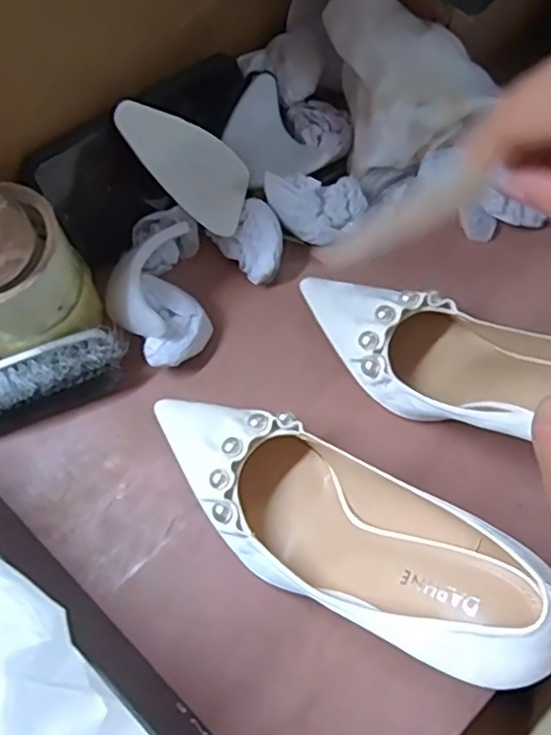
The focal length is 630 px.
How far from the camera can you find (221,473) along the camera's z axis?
343mm

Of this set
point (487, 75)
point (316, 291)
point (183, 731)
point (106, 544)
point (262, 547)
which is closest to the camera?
point (183, 731)

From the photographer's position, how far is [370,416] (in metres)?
0.395

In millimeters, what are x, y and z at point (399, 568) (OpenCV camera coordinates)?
(60, 97, 301)

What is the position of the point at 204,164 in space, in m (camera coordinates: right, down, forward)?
(-0.048, -0.138, 0.434)

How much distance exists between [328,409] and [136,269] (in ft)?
0.493

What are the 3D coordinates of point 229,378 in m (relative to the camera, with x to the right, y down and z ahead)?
(-0.031, 0.008, 0.419)

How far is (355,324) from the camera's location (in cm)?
38.5

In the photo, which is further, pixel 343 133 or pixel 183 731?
pixel 343 133

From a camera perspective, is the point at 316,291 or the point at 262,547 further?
the point at 316,291

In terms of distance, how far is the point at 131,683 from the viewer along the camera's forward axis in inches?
10.84

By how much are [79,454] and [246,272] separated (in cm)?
16.3

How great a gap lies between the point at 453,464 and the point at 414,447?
1.00 inches

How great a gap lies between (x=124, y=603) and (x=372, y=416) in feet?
0.602

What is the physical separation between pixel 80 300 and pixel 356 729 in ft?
0.977

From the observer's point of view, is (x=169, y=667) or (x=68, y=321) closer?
(x=169, y=667)

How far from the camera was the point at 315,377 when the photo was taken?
0.413 m

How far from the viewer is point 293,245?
45.7 cm

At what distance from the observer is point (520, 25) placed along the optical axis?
45.4cm

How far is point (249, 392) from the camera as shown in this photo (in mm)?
415

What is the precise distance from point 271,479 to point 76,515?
124mm

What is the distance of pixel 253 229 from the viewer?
1.417 feet

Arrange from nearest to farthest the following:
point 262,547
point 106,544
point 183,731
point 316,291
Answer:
point 183,731 < point 262,547 < point 106,544 < point 316,291
